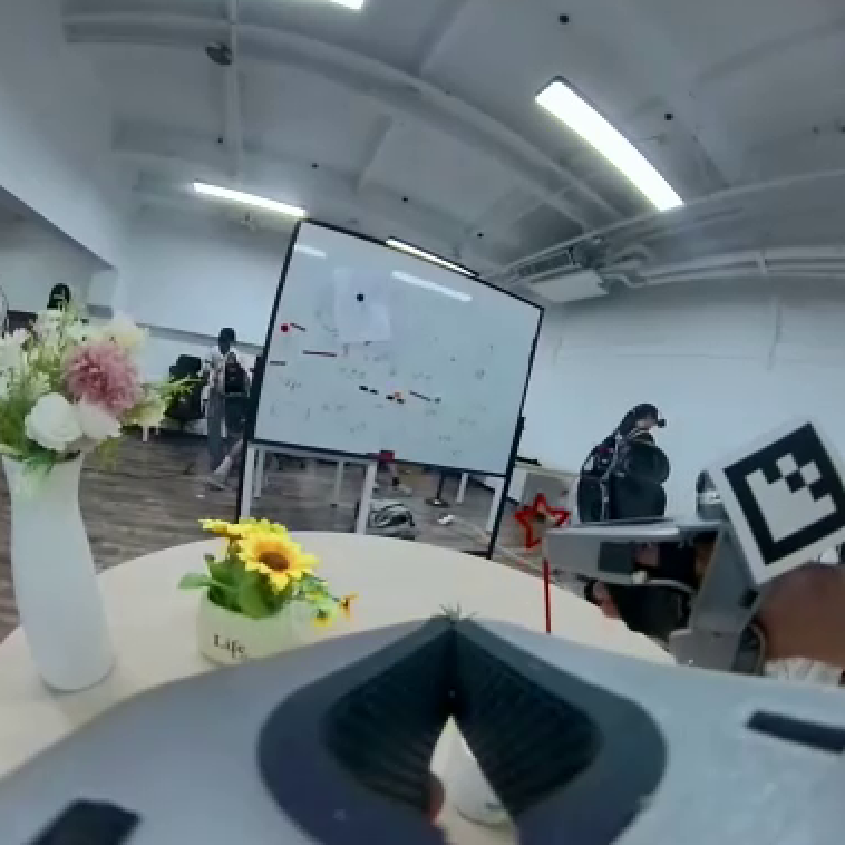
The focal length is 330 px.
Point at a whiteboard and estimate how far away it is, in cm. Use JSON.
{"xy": [400, 355], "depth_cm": 133.7}
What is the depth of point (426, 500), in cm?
365.8
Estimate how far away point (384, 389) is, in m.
1.339
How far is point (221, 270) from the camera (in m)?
3.427
